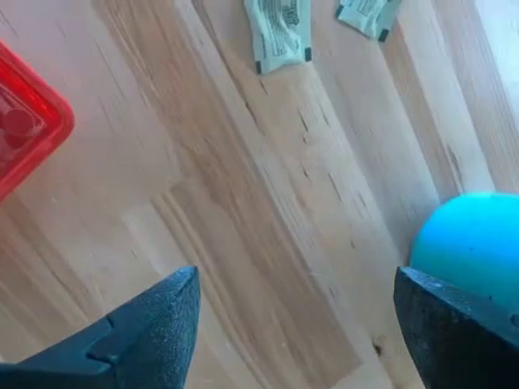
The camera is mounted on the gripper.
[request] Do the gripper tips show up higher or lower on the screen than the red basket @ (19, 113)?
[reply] lower
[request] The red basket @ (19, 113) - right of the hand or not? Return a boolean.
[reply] false
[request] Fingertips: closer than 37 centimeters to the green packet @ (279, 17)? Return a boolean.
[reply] true
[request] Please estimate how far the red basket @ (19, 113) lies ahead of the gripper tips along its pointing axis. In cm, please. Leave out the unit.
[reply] 8.9
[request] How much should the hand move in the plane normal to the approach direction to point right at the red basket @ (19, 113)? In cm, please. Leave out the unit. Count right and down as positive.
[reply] -12.6, -3.7
